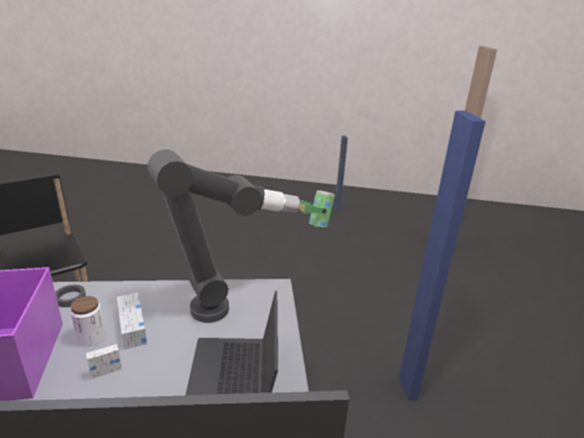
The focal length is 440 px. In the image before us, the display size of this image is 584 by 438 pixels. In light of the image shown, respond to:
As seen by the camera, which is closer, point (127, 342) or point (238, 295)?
point (127, 342)

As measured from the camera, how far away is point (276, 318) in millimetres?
1194

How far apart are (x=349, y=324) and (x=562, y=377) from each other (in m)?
1.170

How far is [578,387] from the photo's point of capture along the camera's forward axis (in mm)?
2395

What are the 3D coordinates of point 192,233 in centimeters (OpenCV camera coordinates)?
(-29.9, 4.3, 130.5)

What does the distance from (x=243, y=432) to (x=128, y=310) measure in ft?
2.434

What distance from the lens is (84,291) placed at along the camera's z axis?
5.036ft

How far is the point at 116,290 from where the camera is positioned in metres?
1.588

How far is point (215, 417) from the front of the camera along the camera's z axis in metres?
0.779

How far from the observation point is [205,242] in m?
1.360

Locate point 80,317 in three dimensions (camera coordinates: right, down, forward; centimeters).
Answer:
(-62.3, 28.9, 127.9)

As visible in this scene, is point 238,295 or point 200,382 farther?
point 238,295

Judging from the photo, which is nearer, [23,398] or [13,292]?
[23,398]

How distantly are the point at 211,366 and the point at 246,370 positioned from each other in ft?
0.343

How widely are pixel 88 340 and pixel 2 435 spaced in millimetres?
579

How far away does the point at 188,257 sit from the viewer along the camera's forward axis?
1360 millimetres

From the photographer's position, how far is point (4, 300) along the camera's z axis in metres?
1.332
